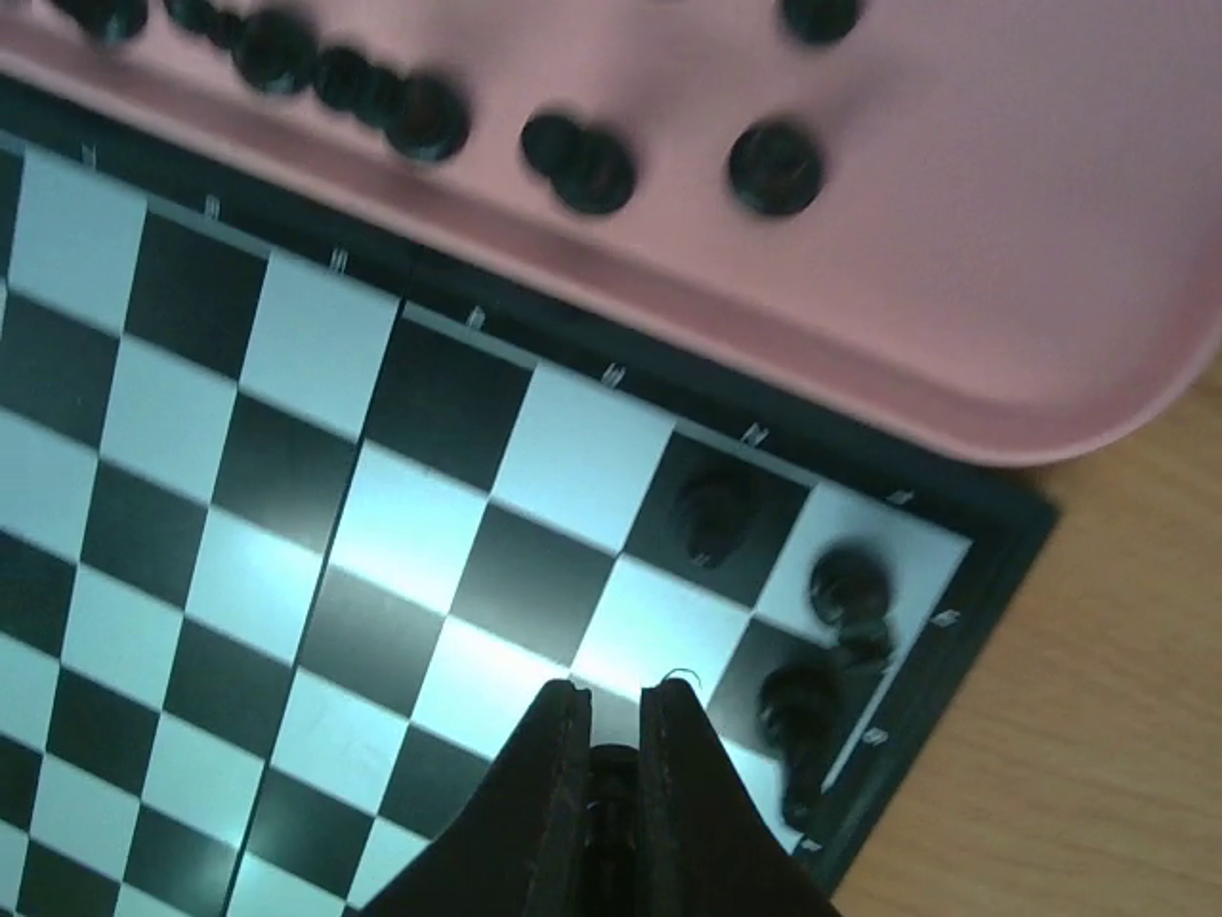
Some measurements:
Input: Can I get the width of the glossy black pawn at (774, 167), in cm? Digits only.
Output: 1.9
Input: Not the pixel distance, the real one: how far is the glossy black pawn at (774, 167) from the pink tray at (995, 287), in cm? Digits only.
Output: 5.2
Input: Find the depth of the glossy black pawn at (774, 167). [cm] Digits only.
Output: 14.4
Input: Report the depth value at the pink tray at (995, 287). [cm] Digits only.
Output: 15.2
